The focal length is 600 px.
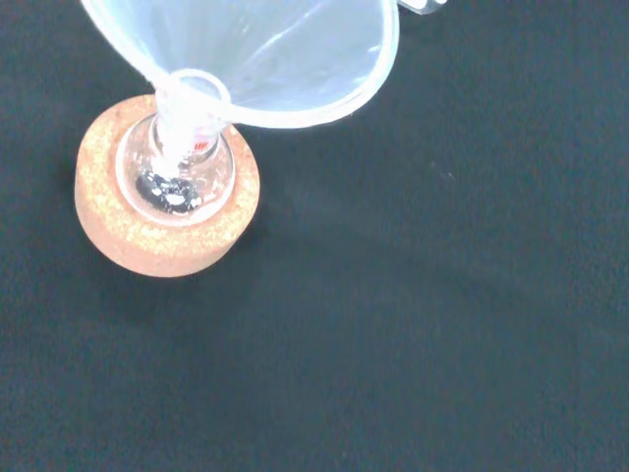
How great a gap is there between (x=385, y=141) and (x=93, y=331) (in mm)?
194

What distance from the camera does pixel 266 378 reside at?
28.0cm

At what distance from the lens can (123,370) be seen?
0.257m

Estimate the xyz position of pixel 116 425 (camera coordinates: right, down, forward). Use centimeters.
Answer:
(-8.3, 7.8, 24.9)

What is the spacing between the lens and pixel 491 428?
1.043ft

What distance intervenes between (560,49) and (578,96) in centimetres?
4.0

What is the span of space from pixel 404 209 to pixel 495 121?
105mm

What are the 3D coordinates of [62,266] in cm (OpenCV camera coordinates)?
(-11.0, 1.3, 26.2)

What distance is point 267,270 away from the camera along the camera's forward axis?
0.979 ft

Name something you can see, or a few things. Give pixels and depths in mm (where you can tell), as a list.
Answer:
- small round-bottom flask [177, 176]: 247 mm
- clear funnel [266, 58]
- cork ring [148, 246]

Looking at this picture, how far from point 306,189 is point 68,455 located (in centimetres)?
16.8

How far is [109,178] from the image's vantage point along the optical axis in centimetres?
24.9

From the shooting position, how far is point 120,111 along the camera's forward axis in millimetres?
262

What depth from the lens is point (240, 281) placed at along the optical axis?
0.954ft

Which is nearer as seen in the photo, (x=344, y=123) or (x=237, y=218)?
(x=237, y=218)

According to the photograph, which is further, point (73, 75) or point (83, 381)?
point (73, 75)

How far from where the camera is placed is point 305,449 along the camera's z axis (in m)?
0.276

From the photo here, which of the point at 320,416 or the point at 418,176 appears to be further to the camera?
the point at 418,176
